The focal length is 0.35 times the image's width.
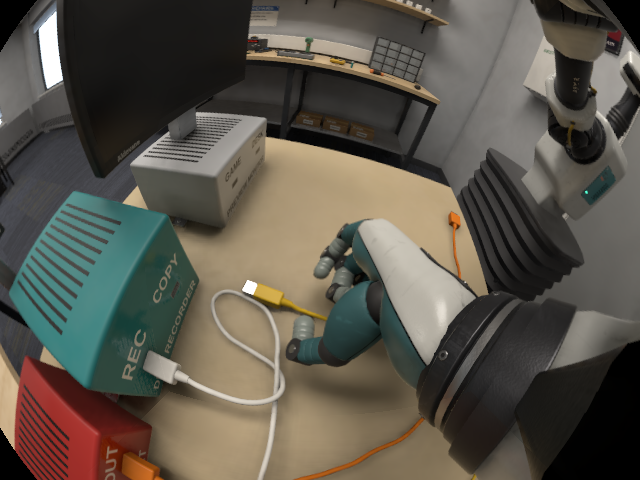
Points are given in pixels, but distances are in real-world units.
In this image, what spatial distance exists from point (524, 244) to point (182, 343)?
0.615 meters

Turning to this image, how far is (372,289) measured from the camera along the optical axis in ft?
0.320

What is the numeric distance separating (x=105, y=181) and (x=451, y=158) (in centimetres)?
341.0

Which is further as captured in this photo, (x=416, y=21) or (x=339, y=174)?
(x=416, y=21)

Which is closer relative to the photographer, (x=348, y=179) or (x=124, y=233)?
(x=124, y=233)

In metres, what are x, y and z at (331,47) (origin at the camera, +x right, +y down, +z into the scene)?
(0.098, -1.644, 1.410)

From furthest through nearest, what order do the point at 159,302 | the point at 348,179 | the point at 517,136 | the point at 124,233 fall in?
the point at 517,136
the point at 348,179
the point at 159,302
the point at 124,233

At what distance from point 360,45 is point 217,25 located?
1.925 metres

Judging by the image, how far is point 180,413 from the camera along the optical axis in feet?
0.409

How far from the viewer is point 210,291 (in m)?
0.204

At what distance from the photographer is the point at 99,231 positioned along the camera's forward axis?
0.355ft

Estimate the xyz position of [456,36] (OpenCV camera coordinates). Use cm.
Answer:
(118.1, -176.1, 109.0)

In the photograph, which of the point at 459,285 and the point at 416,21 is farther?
the point at 416,21

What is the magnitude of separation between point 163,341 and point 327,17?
7.314 feet

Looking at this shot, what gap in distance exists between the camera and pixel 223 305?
0.198 m

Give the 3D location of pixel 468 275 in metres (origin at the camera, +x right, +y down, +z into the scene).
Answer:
(0.223, 0.053, 0.281)

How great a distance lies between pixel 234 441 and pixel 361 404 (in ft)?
0.385

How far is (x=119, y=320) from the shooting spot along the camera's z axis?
0.088 metres

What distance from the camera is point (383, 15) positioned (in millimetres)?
1121

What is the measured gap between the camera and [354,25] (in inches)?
48.88

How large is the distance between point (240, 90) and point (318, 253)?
2.327 metres

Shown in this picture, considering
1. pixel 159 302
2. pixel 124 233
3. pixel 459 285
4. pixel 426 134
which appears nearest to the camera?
pixel 459 285

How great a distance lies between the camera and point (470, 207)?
565mm
